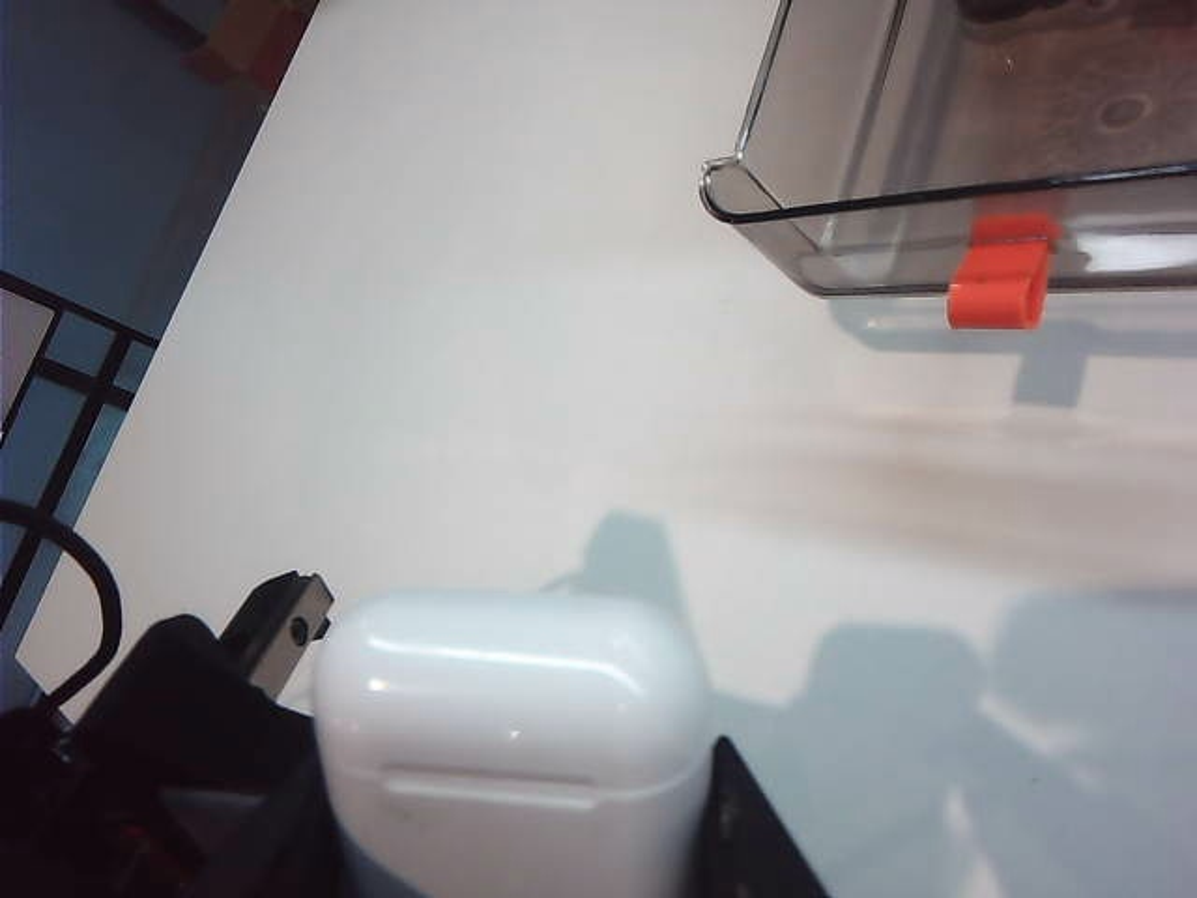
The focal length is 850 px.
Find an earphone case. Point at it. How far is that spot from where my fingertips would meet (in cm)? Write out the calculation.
Where the fingertips would meet: at (529, 777), depth ~ 9.6 cm
Earphone case: at (505, 749), depth ~ 8.5 cm
Forward = object depth - fingertip depth = 8.5 - 9.6 = -1.1 cm
Right of the fingertips ~ -0.1 cm
Down from the fingertips ~ -0.7 cm
Total distance = sqrt(forward**2 + right**2 + down**2) = sqrt((-1.1)**2 + (-0.1)**2 + (-0.7)**2) = 1.3 cm
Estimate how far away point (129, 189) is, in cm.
257.6
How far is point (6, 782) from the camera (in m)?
0.132
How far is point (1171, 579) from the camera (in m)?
0.192
